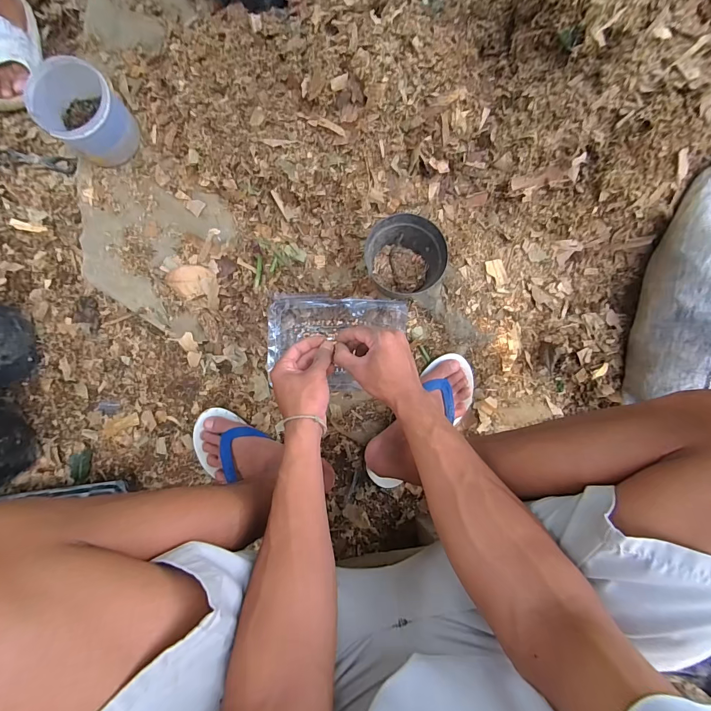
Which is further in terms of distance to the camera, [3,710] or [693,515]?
[693,515]

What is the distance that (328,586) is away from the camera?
338 mm

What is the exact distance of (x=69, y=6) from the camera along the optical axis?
0.720 meters

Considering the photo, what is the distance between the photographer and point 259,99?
61.2 cm

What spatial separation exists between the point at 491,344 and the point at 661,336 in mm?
248

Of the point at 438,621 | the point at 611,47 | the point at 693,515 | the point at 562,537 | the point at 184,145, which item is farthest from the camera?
the point at 184,145

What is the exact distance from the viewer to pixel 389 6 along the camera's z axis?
560 millimetres

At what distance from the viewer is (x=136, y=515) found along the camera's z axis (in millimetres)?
311

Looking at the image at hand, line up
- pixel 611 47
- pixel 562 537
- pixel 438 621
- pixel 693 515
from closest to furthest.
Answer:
1. pixel 693 515
2. pixel 562 537
3. pixel 438 621
4. pixel 611 47

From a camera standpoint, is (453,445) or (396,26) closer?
(453,445)

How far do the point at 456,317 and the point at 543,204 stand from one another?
23.5 centimetres

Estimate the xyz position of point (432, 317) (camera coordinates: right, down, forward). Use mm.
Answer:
(139, -68, 653)

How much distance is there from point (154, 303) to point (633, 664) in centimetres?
73.2

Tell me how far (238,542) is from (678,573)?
380 millimetres

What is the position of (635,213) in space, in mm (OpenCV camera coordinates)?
(467, -236, 604)

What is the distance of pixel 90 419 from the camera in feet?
2.158

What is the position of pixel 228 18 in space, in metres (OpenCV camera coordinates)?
(-0.227, -0.601, 0.647)

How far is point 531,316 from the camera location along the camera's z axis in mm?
657

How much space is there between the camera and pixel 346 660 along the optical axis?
353mm

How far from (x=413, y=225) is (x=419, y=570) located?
0.488 meters

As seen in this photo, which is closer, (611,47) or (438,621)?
(438,621)

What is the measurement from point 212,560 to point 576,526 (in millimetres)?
325

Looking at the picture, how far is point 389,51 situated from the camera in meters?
0.549
